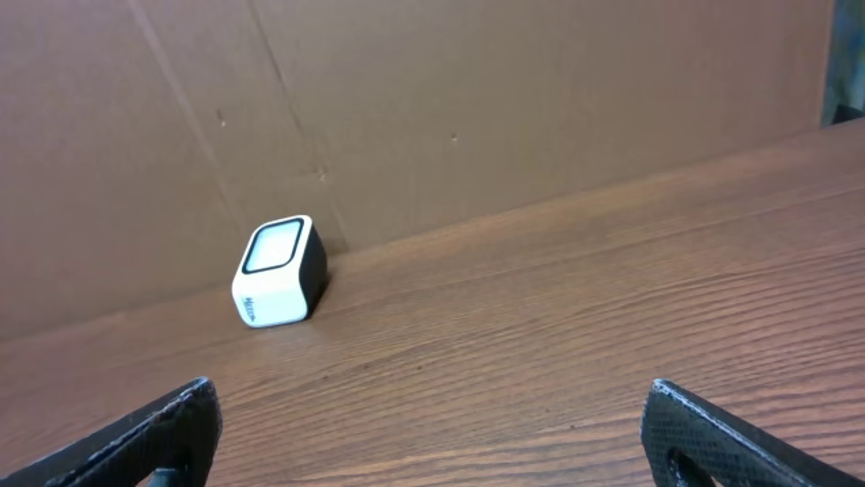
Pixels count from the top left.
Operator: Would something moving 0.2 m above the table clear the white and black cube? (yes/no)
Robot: Yes
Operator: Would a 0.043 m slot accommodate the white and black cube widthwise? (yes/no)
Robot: No
